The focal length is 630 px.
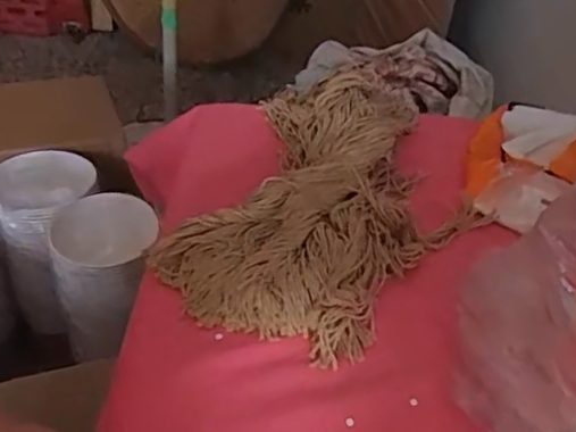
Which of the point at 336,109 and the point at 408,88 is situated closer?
the point at 336,109

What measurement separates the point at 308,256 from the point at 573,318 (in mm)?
194

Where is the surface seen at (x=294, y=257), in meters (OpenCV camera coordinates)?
(0.005, 0.032, 0.482)

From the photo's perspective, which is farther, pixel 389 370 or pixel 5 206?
pixel 5 206

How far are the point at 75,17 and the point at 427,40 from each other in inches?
65.19

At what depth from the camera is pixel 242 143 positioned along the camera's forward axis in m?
0.675

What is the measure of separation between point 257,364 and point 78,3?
2206 millimetres

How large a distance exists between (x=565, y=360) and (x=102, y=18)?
227.3 centimetres

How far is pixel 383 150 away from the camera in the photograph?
1.906 ft

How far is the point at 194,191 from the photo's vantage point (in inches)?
25.51

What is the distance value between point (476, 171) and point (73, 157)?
0.741m

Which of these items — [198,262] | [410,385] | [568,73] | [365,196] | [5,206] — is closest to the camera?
[410,385]

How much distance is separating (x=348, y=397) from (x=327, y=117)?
28.8 centimetres

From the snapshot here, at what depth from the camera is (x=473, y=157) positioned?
0.609 metres

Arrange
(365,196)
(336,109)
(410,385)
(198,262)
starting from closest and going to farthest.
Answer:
(410,385) → (198,262) → (365,196) → (336,109)

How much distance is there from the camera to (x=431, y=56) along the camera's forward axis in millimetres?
1173

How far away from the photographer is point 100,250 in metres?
1.028

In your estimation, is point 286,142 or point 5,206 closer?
point 286,142

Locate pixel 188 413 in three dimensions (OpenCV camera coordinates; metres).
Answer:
(-0.066, 0.130, 0.419)

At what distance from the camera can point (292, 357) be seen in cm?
44.5

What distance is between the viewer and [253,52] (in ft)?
7.898

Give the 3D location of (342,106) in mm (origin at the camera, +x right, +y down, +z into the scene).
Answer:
(53, -107, 614)

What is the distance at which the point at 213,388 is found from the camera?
428 millimetres
